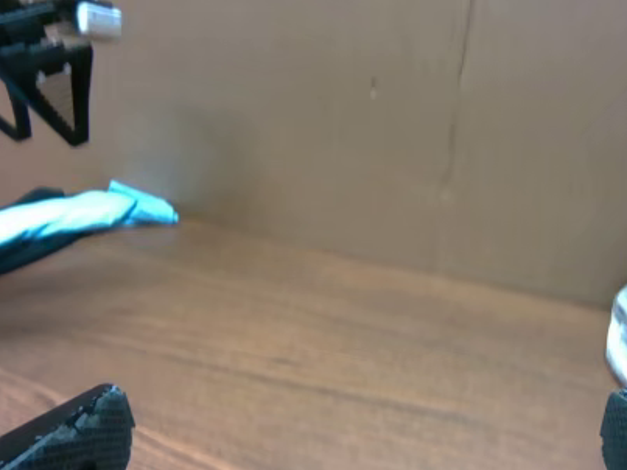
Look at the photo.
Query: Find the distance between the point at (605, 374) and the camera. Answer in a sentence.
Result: The camera sees the point at (605, 374) at a depth of 17.8 inches.
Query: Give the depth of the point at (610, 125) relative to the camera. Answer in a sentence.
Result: The point at (610, 125) is at a depth of 19.4 inches.
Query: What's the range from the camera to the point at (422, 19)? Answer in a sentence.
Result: The distance between the lens and the point at (422, 19) is 21.0 inches.
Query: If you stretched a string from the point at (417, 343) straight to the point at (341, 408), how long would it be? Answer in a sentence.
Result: The actual distance between the point at (417, 343) and the point at (341, 408) is close to 4.9 inches.
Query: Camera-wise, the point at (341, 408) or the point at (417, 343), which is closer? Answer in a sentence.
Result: Between the point at (417, 343) and the point at (341, 408), the nearer to the camera turns out to be the point at (341, 408).
